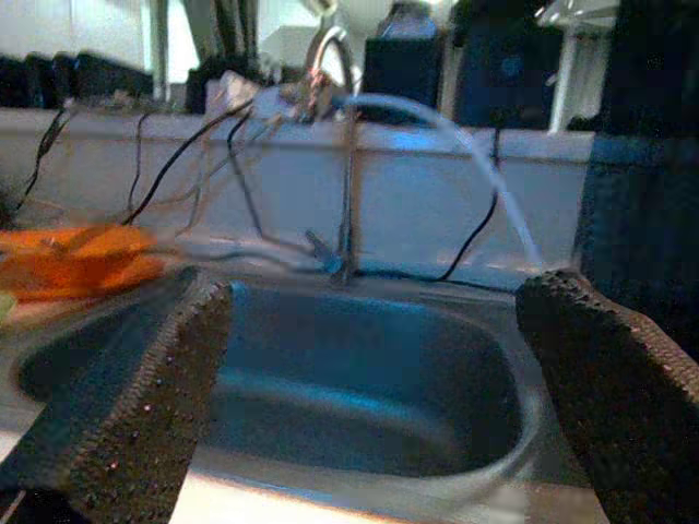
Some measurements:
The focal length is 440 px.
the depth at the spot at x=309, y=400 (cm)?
About 59.9 cm
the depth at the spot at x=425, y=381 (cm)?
About 54.9 cm
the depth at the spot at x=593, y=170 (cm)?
About 45.7 cm
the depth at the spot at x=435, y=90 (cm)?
About 67.0 cm
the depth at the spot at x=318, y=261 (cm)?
About 66.0 cm
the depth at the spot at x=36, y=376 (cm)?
About 37.8 cm
